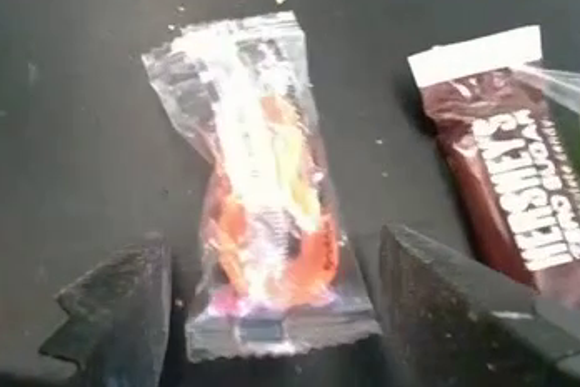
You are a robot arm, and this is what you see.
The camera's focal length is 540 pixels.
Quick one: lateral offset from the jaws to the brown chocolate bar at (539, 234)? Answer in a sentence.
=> The left/right displacement of the brown chocolate bar at (539, 234) relative to the tool tip is 5.7 centimetres right.
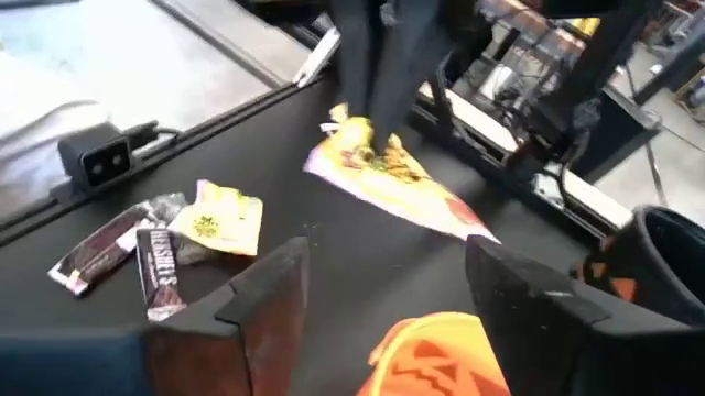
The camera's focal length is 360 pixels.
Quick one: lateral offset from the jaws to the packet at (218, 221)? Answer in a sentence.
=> The left/right displacement of the packet at (218, 221) relative to the tool tip is 13.5 centimetres left.
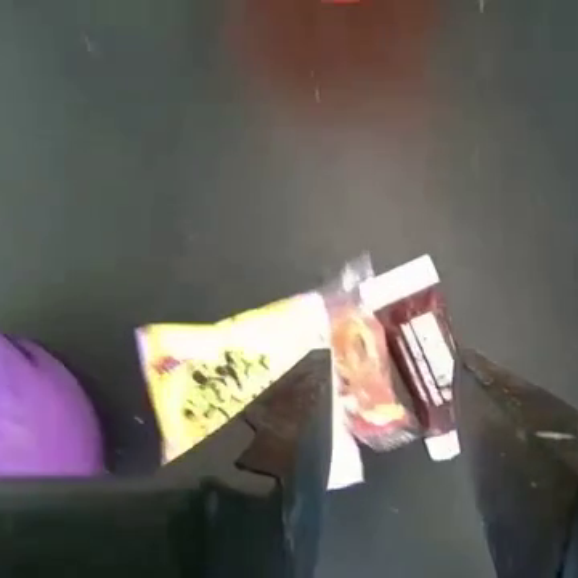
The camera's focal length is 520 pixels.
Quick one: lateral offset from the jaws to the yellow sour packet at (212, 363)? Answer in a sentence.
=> The left/right displacement of the yellow sour packet at (212, 363) relative to the tool tip is 6.2 centimetres left.
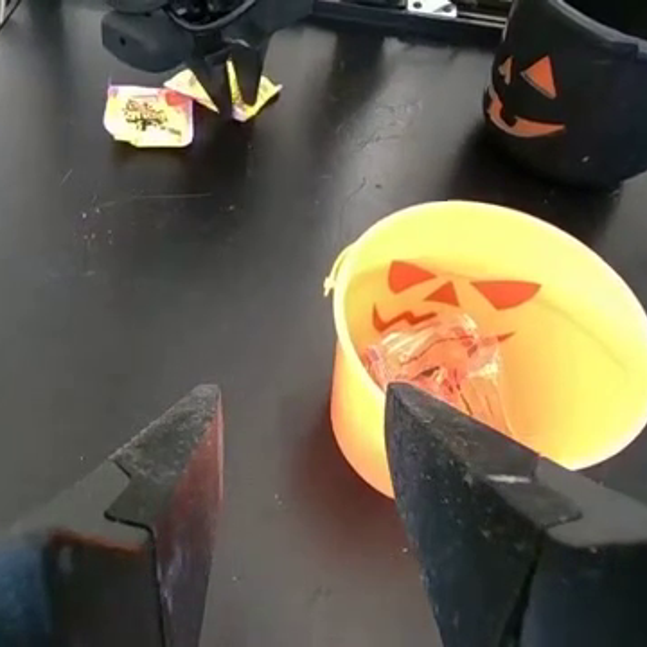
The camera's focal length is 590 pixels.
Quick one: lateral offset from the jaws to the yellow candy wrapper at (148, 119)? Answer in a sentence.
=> The left/right displacement of the yellow candy wrapper at (148, 119) relative to the tool tip is 9.2 centimetres left.
